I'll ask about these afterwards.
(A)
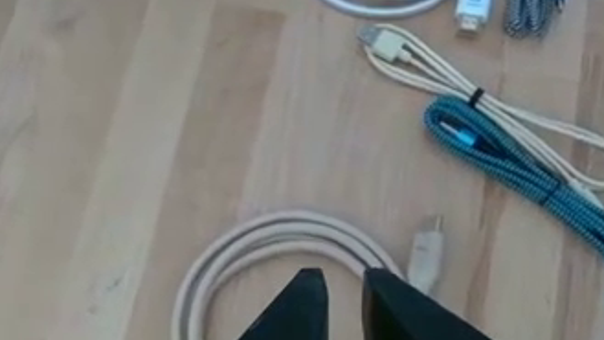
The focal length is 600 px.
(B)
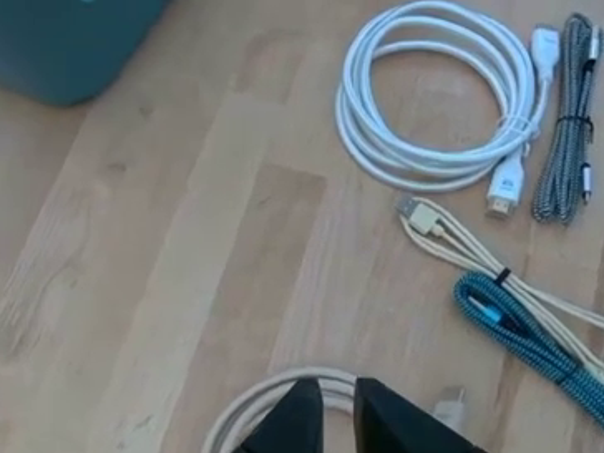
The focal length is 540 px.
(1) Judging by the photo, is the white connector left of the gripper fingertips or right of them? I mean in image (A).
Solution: Right.
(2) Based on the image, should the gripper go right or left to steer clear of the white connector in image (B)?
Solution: Left.
